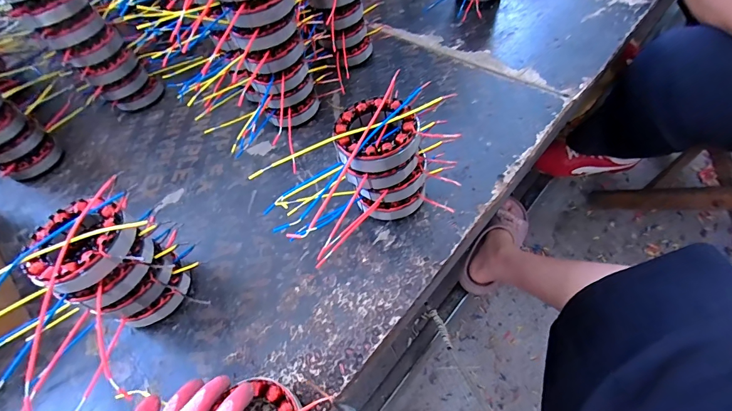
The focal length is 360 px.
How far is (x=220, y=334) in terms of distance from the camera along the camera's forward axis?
1.255 ft

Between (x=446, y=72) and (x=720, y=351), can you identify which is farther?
(x=446, y=72)

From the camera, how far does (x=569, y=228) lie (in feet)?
3.203

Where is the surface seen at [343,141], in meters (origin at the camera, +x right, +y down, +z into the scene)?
(-0.023, -0.064, 0.354)

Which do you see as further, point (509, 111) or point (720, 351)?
point (509, 111)

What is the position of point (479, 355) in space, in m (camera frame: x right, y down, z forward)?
(0.267, 0.352, 0.837)

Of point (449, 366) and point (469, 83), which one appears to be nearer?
point (469, 83)

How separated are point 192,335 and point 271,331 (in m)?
0.090

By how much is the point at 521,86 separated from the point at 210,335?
1.764 feet

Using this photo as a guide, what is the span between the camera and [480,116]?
0.521 metres

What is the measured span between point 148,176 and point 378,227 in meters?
0.369

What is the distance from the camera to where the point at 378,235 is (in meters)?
0.428

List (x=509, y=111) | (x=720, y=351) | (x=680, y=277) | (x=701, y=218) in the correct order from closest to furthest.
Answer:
1. (x=720, y=351)
2. (x=680, y=277)
3. (x=509, y=111)
4. (x=701, y=218)

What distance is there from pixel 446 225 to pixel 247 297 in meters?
0.243

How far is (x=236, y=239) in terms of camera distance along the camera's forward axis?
0.455 metres

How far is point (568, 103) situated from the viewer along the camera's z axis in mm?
505

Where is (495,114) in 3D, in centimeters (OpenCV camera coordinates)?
(18.7, -13.1, 51.6)

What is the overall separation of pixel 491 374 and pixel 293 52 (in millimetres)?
779

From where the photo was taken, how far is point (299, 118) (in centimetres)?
55.3

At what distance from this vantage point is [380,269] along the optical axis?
1.319 ft

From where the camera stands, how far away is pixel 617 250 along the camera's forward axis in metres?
0.923

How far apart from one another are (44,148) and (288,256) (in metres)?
0.457

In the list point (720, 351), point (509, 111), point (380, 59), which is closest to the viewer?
point (720, 351)
